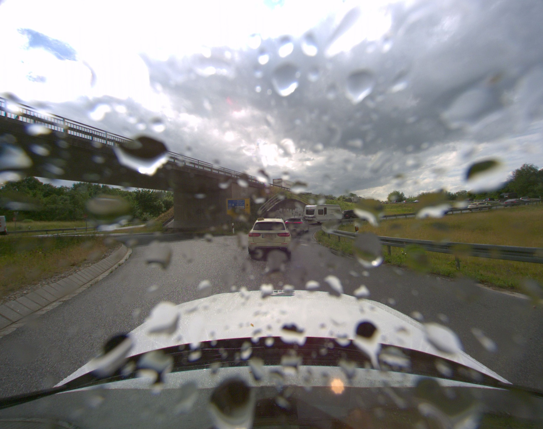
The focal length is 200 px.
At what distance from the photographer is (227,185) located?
2778 cm

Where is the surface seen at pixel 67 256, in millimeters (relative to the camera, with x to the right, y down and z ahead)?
(-6391, 1309, 6264)

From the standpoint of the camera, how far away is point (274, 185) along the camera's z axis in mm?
40963

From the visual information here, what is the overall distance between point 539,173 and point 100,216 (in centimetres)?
13108

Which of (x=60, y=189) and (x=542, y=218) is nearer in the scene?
(x=542, y=218)

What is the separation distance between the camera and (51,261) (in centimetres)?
579

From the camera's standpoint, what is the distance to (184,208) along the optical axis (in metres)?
31.2

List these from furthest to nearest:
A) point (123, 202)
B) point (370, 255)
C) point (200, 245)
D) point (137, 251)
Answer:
1. point (123, 202)
2. point (200, 245)
3. point (137, 251)
4. point (370, 255)

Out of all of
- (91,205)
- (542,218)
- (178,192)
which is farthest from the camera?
(91,205)

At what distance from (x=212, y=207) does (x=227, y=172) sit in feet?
18.7

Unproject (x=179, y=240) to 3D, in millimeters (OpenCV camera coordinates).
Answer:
(-6574, 1858, 13939)

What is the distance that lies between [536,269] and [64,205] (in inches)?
3019

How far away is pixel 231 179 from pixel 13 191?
79.2 m

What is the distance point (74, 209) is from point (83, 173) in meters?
50.0

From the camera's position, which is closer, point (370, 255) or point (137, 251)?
point (370, 255)

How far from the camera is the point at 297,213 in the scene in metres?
31.9

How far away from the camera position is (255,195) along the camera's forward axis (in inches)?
1254

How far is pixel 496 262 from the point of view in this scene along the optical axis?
6.48m

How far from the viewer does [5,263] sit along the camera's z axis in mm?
6419

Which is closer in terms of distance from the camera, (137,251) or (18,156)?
(137,251)

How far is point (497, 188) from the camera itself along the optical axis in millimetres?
73883

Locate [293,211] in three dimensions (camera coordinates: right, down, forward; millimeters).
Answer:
(2824, -295, 31394)

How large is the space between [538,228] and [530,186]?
71863 millimetres
